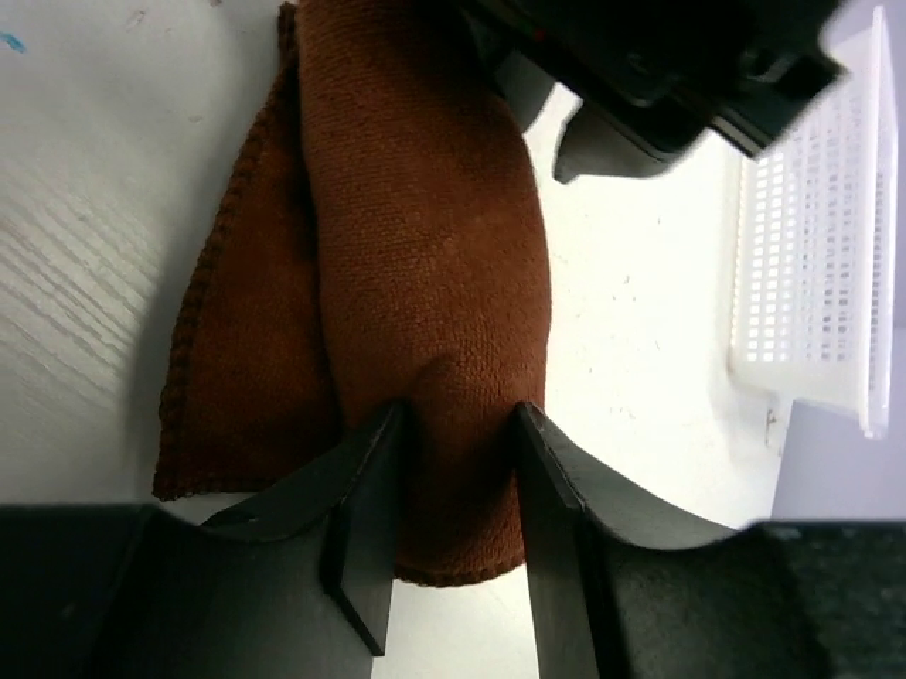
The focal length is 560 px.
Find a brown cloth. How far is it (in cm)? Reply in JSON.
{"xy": [422, 297], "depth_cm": 13.1}
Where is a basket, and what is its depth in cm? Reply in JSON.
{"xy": [813, 300], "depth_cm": 44.3}
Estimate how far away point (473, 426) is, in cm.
13.3
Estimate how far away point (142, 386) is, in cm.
13.1
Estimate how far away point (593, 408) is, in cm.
30.4
